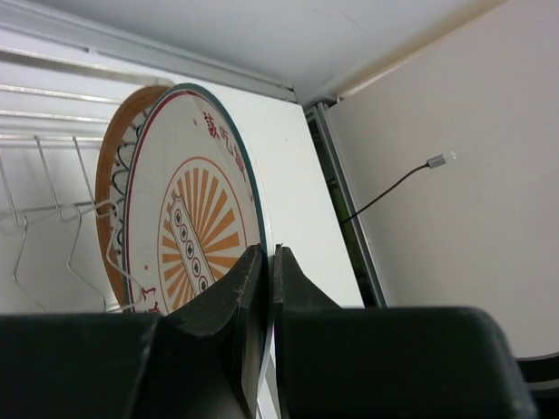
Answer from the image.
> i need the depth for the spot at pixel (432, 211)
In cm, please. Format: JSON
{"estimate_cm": 77.1}
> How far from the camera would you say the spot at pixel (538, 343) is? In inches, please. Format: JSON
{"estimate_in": 26.4}
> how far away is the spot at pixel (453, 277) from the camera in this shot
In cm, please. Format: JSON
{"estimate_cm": 75.5}
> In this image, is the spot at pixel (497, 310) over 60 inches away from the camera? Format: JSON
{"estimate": false}
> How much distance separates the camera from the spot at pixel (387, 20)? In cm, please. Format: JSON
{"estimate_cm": 64.5}
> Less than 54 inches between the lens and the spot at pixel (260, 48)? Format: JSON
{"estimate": true}
